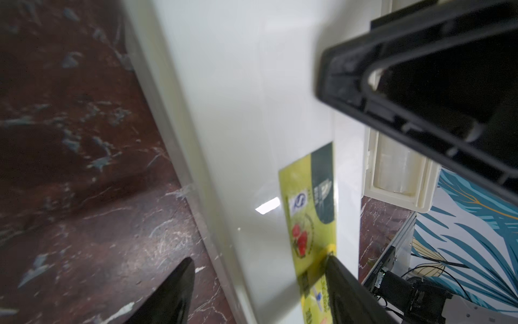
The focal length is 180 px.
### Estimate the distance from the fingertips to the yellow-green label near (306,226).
Looks like 3.4cm.

